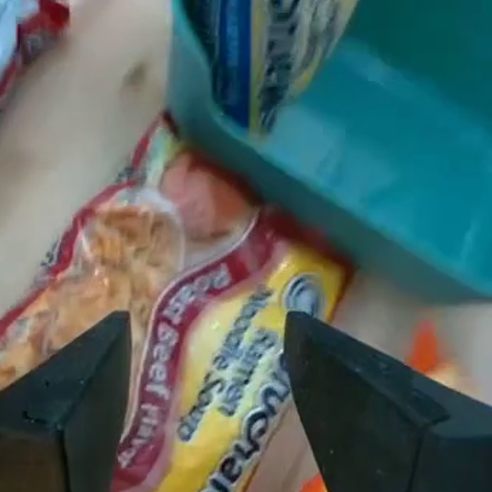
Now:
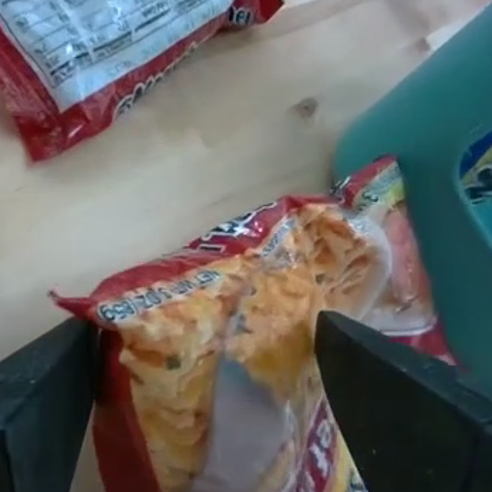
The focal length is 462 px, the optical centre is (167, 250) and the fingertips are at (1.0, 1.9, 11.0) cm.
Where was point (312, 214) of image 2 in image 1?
[102, 214]
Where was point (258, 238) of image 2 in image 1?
[67, 260]
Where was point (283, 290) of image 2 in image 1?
[82, 302]
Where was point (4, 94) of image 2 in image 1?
out of view
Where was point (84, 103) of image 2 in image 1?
out of view
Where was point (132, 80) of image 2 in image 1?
out of view
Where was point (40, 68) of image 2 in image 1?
out of view
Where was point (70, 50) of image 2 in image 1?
out of view
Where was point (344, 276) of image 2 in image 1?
[153, 240]
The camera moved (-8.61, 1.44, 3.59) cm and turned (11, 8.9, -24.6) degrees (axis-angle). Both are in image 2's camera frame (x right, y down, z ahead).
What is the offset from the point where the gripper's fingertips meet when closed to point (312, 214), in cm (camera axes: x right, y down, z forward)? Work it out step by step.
Same point in image 1: (102, 214)
Lens distortion: small
Without the rotation = (102, 214) rotated by (-11, -8.9, 24.6) degrees = (32, 260)
Parallax in x = 32 - 312 = -280 px
Pixels from centre = 32 - 167 = -135 px
Depth = (focal length * move right - pixels from centre * move ahead) / parallax = (462 * (-8.61) - (-135) * 3.59) / (-280) = (-3977.82 - (-484.65)) / (-280) = -3493.17 / (-280) = 12.5 cm
Right of the camera = (x - centre x) * depth / focal length = (312 - 167) * 12.5 / 462 = 3.9 cm
Down from the camera = (y - centre y) * depth / focal length = (214 - 250) * 12.5 / 462 = -1.0 cm
From the fingertips = (right, down, depth) - fingertips = (3.9, -1.0, 12.5) - (1.0, 1.9, 11.0) = (2.9, -2.9, 1.5) cm
Would closing now pinch that exact spot? no
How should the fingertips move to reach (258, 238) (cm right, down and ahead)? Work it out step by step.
Same point in image 1: (67, 260)
Lens distortion: small
Without the rotation = (67, 260) rotated by (-11, -8.9, 24.6) degrees = (-25, 289)
Parallax in x = -25 - 258 = -283 px
Pixels from centre = -25 - 167 = -192 px
Depth = (focal length * move right - pixels from centre * move ahead) / parallax = (462 * (-8.61) - (-192) * 3.59) / (-283) = (-3977.82 - (-689.28)) / (-283) = -3288.54 / (-283) = 11.6 cm
Right of the camera = (x - centre x) * depth / focal length = (258 - 167) * 11.6 / 462 = 2.3 cm
Down from the camera = (y - centre y) * depth / focal length = (238 - 250) * 11.6 / 462 = -0.3 cm
From the fingertips = (right, down, depth) - fingertips = (2.3, -0.3, 11.6) - (1.0, 1.9, 11.0) = (1.3, -2.2, 0.6) cm
Would closing now pinch that exact spot? no
